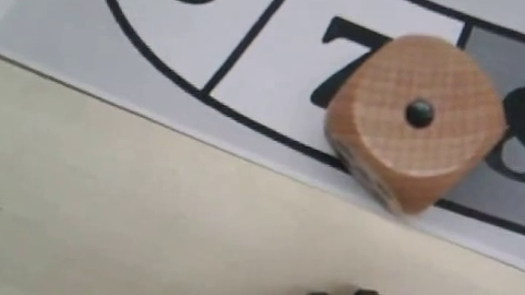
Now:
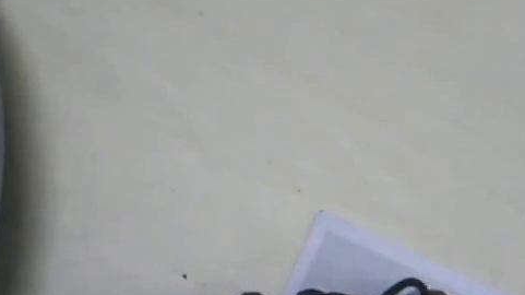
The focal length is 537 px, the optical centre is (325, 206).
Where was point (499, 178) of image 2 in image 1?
out of view
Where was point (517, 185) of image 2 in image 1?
out of view
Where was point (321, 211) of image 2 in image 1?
out of view
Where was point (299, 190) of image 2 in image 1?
out of view
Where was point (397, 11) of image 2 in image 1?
out of view
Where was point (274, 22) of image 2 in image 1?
out of view
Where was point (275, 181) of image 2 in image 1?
out of view
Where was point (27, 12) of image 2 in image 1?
out of view
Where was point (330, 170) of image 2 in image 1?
out of view
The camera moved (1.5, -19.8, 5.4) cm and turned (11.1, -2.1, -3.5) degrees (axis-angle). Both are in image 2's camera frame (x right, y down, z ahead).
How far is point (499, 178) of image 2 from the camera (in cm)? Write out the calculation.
Same point in image 1: out of view, so can't triangulate
Depth by eye ≈ 14.5 cm
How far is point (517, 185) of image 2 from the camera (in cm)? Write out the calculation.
Same point in image 1: out of view, so can't triangulate
Depth by eye ≈ 14.4 cm
